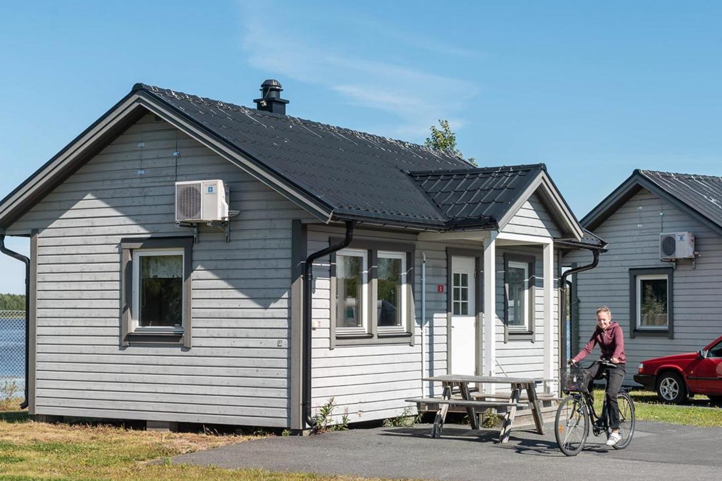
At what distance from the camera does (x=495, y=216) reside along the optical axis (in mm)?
16675

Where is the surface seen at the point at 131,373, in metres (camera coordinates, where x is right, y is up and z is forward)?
(-3.41, -1.97, 17.09)

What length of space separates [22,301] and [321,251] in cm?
2693

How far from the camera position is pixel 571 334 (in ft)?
90.7

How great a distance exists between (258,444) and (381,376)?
2.83 meters

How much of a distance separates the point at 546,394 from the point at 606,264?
12.4 metres

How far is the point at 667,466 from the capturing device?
1296cm

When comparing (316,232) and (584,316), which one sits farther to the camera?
(584,316)

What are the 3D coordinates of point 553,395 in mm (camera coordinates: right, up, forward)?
(2734, -2213, 16588)

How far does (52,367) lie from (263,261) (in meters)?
4.25

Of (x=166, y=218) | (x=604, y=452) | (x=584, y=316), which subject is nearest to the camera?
(x=604, y=452)

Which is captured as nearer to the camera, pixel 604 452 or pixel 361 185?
pixel 604 452

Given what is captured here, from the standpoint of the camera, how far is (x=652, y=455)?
14068 mm

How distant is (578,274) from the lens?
95.7 ft

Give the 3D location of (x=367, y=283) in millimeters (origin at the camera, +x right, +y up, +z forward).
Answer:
(88, -622, 16877)

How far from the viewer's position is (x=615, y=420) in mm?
14506

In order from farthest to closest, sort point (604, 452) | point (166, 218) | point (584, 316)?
point (584, 316) → point (166, 218) → point (604, 452)

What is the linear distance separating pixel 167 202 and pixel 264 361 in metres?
2.86

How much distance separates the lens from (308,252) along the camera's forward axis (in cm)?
1596

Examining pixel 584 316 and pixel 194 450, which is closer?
pixel 194 450

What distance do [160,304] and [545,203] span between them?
20.6 ft

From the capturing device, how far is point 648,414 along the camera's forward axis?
66.3 ft

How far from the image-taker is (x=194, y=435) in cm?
1618
